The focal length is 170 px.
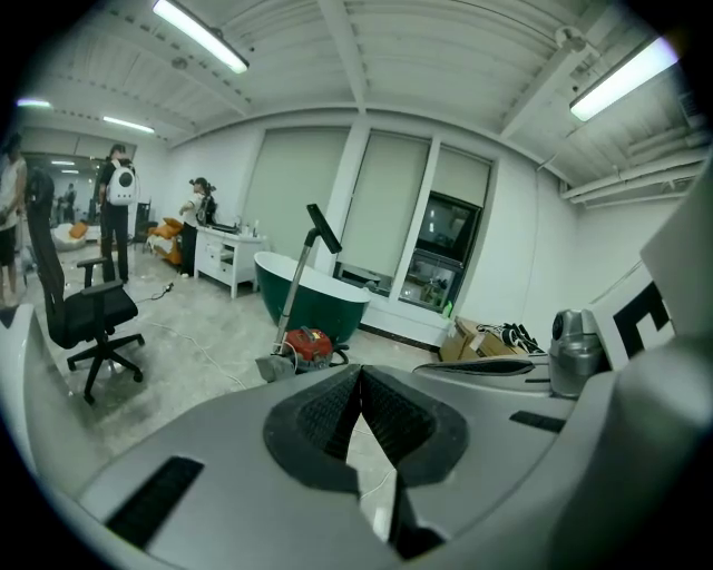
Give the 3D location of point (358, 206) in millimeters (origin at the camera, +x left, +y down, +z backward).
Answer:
(12, -959, -2006)

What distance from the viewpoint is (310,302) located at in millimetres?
1428

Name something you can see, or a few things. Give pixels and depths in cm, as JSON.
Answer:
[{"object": "vacuum cleaner", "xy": [309, 346], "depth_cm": 84.4}]

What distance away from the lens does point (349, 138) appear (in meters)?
1.720

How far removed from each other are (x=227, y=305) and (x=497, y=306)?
124.66 inches

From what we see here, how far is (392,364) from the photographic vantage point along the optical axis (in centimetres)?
151.9

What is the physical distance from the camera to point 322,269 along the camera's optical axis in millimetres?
2047

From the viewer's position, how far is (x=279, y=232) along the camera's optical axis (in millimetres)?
2243

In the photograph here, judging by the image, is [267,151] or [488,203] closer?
[488,203]

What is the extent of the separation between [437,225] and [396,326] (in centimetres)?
135.1

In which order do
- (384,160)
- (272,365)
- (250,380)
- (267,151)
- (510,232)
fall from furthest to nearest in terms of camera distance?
(267,151), (384,160), (510,232), (250,380), (272,365)

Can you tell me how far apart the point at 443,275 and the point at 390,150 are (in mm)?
1742

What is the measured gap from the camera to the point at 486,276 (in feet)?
5.425

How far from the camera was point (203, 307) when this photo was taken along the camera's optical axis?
142.6 cm

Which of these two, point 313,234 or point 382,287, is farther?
point 382,287

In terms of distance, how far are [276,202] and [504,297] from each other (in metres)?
3.269

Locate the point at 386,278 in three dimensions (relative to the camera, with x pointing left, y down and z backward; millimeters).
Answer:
(-359, -50, -2222)

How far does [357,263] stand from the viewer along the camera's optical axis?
2132mm
